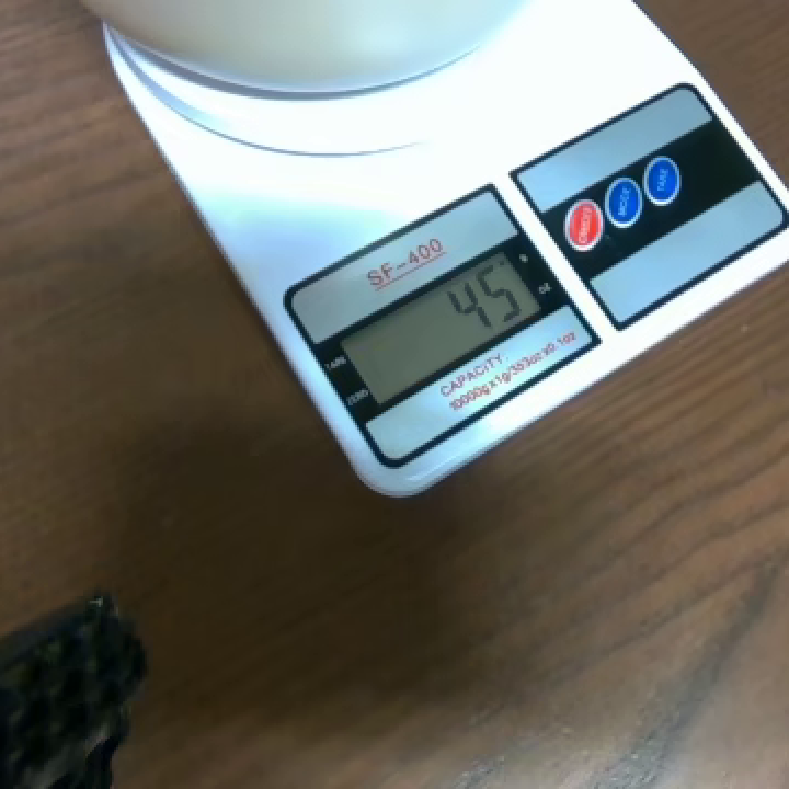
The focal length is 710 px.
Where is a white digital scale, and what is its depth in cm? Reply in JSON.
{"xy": [485, 220], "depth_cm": 19.7}
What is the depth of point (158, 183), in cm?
22.0
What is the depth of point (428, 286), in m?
0.191
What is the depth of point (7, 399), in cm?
19.4
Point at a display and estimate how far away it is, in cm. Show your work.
Location: (476, 305)
Endpoints: (360, 373), (522, 278)
Size in pixels = sqrt((522 - 360)**2 + (373 - 278)**2) = 188 px
True size ~ 5.1 cm
Depth = focal length * true size / size in pixels = 710 * 5.1 / 188 = 19.3 cm
